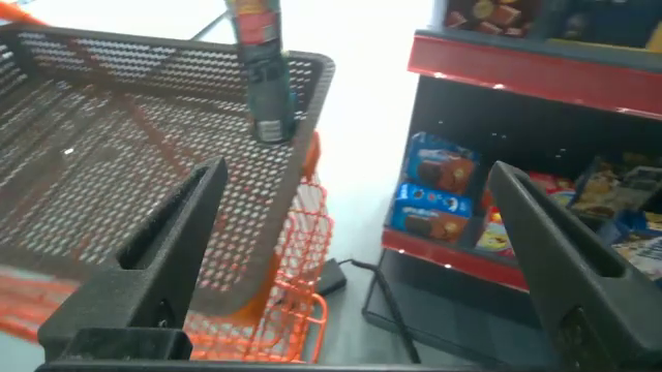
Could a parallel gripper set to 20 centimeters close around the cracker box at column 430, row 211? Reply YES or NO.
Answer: YES.
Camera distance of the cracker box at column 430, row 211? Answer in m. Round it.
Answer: Approx. 0.60 meters.
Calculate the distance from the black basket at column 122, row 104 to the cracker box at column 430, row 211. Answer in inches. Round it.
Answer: Approx. 20 inches.
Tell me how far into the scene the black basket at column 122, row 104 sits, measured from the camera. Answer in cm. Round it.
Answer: Approx. 49 centimeters.
